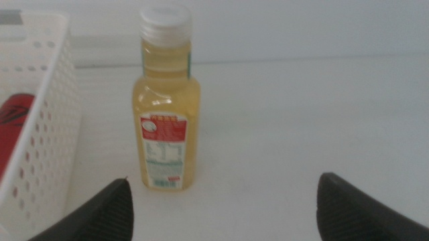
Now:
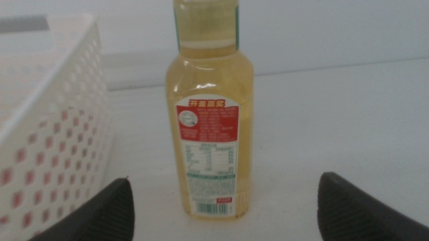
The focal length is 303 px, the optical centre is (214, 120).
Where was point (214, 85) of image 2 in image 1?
[169, 105]
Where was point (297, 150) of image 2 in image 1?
[234, 136]
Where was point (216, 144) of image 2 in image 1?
[169, 143]
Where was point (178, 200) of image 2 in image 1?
[138, 175]
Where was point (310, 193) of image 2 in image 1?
[239, 171]
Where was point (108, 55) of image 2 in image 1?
[73, 36]
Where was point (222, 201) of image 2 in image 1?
[172, 178]
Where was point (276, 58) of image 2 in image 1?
[227, 49]
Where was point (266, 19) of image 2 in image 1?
[220, 15]
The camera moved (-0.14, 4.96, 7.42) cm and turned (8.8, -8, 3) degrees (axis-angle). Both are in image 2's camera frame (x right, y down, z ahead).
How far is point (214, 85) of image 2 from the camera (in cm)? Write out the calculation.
In image 1: (169, 105)
Lens distortion: small
Corrected for the turn = (169, 105) rotated by (-8.8, 8, -3) degrees = (212, 153)
Parallax in y = 153 - 85 = 68 px
Pixels from centre = 153 - 120 = 33 px
Depth = (focal length · move down - pixels from centre · move ahead) / parallax = (303 · 4.96 - 33 · 7.42) / 68 = (1502.88 - 244.86) / 68 = 1258.02 / 68 = 18.5 cm
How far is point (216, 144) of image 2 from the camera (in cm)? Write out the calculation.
In image 1: (169, 143)
Lens distortion: small
Corrected for the turn = (169, 143) rotated by (-8.8, 8, -3) degrees = (214, 192)
Parallax in y = 192 - 144 = 48 px
Pixels from centre = 192 - 120 = 72 px
Depth = (focal length · move down - pixels from centre · move ahead) / parallax = (303 · 4.96 - 72 · 7.42) / 48 = (1502.88 - 534.24) / 48 = 968.64 / 48 = 20.2 cm
